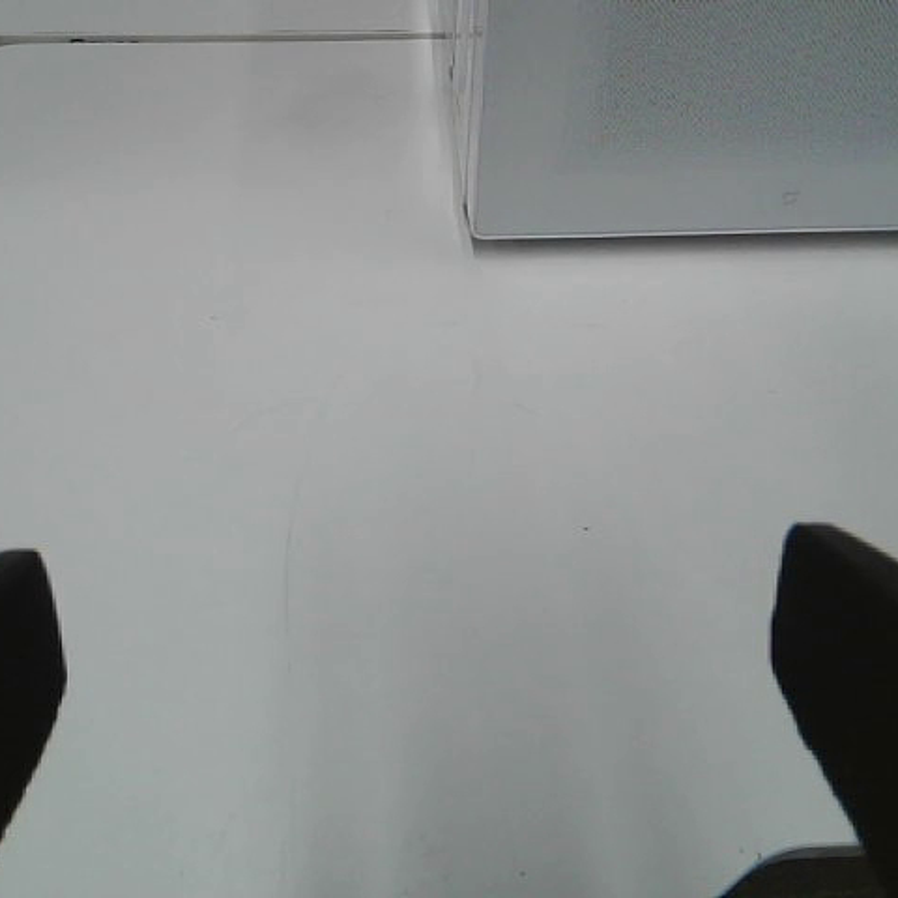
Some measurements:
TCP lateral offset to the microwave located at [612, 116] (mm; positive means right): 103
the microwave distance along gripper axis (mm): 384
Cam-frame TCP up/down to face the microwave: up
